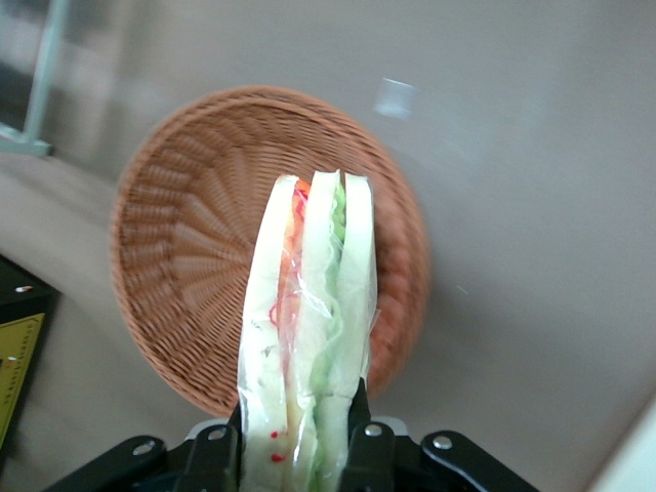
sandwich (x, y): (308, 338)
